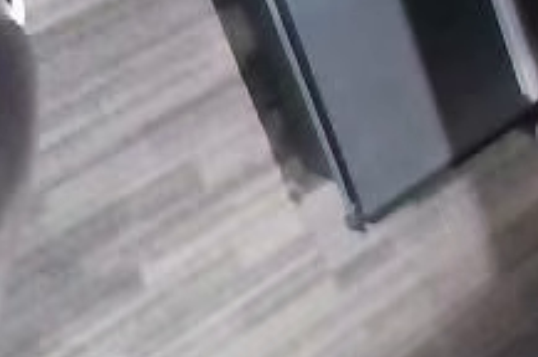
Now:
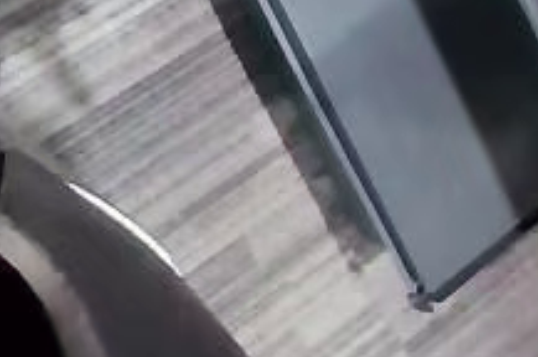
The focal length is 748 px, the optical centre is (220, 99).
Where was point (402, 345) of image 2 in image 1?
[331, 273]
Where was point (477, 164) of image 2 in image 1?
[419, 103]
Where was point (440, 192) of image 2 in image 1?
[383, 125]
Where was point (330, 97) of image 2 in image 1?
[293, 26]
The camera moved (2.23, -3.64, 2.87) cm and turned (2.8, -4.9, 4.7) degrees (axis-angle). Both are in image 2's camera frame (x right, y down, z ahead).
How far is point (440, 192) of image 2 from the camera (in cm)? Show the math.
Same point in image 1: (383, 125)
Lens distortion: small
Without the rotation = (383, 125) rotated by (-2.8, 4.9, -4.7) degrees = (455, 146)
Shift in y = 146 - 192 = -46 px
Pixels from centre = 146 - 99 = 47 px
Depth = (focal length * move down - pixels from centre * move ahead) / shift = (748 * (-3.64) - 47 * 2.87) / (-46) = (-2722.72 - 134.89) / (-46) = -2857.61 / (-46) = 62.1 cm
